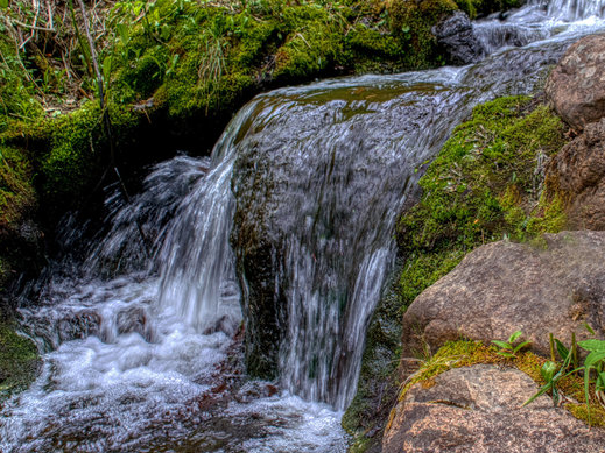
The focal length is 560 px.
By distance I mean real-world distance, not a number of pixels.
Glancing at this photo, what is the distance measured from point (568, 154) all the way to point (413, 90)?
203cm

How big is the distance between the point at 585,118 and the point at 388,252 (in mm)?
1282

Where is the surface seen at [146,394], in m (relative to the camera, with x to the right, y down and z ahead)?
(-1.04, 1.13, 3.84)

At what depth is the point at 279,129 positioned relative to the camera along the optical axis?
4497 millimetres

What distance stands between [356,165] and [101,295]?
274 cm

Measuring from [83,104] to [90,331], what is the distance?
2254 millimetres

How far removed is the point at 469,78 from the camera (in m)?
4.49

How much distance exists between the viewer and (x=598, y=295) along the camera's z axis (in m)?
2.09

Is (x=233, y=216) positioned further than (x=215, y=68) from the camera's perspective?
No

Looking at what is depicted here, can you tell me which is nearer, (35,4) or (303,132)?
(303,132)

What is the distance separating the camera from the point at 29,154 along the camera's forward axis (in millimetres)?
5237

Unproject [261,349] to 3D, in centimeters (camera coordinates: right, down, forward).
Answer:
(-28, 87, 400)

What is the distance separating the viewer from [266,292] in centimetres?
402

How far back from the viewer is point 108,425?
3.47 m

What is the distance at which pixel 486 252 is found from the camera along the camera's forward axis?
260 cm

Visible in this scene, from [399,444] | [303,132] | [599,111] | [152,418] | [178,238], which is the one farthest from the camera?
[178,238]

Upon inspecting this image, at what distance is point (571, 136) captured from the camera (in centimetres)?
297

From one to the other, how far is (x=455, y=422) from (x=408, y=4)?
5.23 m

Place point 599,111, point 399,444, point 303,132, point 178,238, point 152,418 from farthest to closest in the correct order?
1. point 178,238
2. point 303,132
3. point 152,418
4. point 599,111
5. point 399,444

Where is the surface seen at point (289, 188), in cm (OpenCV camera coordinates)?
(-9, -28, 411)

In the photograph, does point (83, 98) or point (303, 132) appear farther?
point (83, 98)

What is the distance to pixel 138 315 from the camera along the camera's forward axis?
4868 mm

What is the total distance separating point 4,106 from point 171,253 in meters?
1.97
